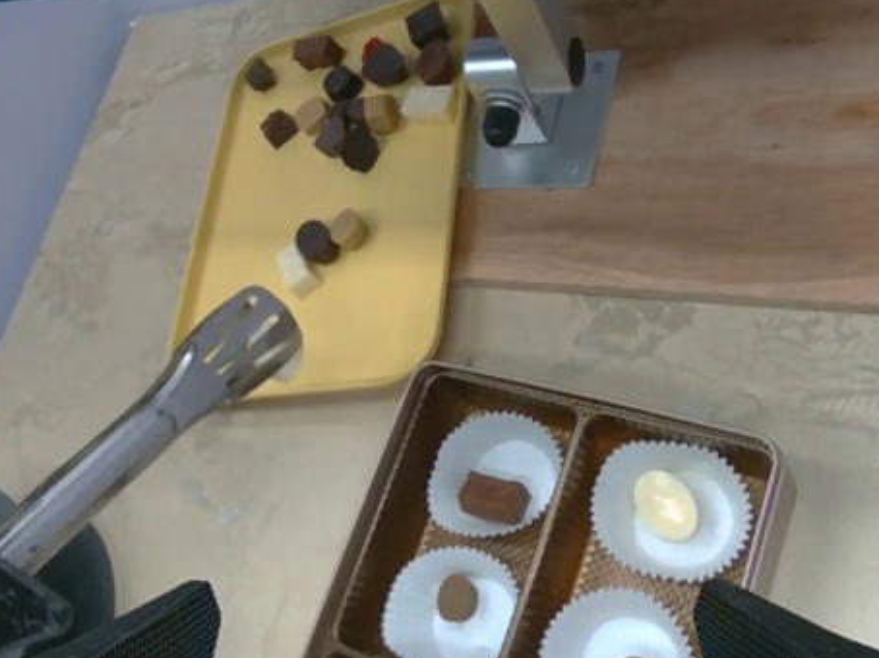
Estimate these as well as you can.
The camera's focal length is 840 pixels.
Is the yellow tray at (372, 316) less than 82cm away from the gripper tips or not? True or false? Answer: True
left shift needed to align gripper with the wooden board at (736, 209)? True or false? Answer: False
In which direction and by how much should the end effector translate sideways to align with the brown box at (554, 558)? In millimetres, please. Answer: Just about 47mm right.
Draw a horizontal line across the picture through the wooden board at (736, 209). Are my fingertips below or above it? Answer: In the picture, the fingertips are below the wooden board at (736, 209).
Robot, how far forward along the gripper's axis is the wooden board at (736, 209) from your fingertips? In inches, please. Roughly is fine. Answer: Approx. 13in.
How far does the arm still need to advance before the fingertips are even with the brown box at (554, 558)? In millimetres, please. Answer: 168mm along the approach axis.
